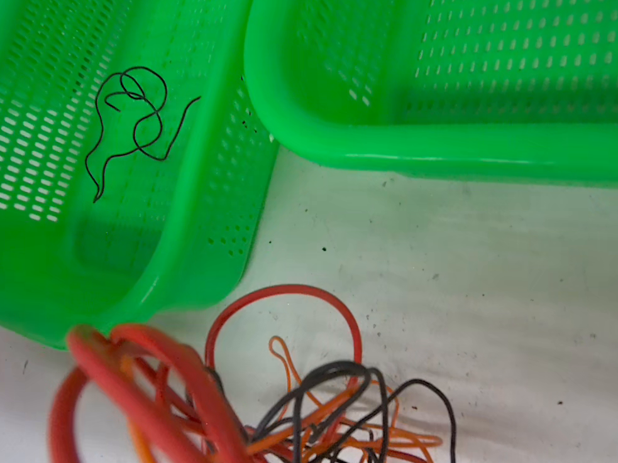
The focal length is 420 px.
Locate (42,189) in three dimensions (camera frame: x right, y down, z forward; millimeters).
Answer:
(-224, -31, 367)

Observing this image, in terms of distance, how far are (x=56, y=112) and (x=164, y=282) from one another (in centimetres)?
26.8

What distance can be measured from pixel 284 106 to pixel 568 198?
14.5cm

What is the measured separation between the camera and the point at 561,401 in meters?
0.18

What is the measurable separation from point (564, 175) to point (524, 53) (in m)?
0.14

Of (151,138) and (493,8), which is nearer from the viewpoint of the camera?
(493,8)

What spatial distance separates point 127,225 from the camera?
0.35 meters

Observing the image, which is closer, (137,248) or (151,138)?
(137,248)

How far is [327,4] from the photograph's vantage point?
227 mm

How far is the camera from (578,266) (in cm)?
19.6

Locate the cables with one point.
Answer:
(317, 437)

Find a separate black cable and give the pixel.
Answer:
(134, 123)

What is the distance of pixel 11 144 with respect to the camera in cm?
35.1

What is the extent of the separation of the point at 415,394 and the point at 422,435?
0.02 meters

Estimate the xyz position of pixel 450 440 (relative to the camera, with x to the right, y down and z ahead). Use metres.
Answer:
(0.069, 0.096, 0.198)

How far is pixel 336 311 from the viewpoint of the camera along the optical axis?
247mm

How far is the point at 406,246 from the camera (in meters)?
0.24

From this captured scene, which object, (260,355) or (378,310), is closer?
(378,310)

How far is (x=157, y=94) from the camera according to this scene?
14.98 inches
